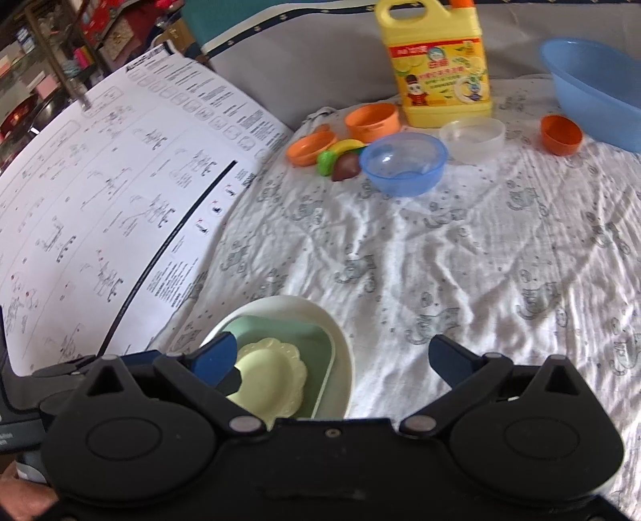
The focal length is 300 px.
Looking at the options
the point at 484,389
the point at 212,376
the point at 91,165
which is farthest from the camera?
the point at 91,165

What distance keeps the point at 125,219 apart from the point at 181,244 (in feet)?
0.38

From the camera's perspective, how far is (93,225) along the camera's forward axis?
38.3 cm

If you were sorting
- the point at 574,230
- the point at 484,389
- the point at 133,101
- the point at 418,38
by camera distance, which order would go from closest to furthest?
the point at 484,389
the point at 574,230
the point at 418,38
the point at 133,101

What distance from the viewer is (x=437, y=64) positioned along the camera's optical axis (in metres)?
0.34

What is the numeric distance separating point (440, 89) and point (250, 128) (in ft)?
1.45

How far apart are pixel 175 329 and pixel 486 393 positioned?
0.43m

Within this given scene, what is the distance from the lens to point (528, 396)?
56mm

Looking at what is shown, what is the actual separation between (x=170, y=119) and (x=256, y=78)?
245mm

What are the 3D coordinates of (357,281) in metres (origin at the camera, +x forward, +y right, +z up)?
(0.301, 0.026, -0.017)

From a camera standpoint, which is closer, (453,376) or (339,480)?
(339,480)

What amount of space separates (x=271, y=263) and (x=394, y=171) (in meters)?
0.20

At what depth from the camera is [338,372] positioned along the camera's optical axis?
226 millimetres

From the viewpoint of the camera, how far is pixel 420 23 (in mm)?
301

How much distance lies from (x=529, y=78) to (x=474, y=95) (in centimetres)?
17.8

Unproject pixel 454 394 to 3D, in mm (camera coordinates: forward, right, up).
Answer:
(66, 31, -33)

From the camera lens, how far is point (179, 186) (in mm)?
485

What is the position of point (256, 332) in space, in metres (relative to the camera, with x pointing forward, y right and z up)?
(0.300, -0.079, -0.072)

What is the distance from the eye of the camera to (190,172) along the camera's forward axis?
1.651 ft

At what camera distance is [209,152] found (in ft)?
1.77

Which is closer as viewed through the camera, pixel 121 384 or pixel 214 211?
pixel 121 384

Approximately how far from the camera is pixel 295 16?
45.8cm

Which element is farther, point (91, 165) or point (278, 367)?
point (91, 165)
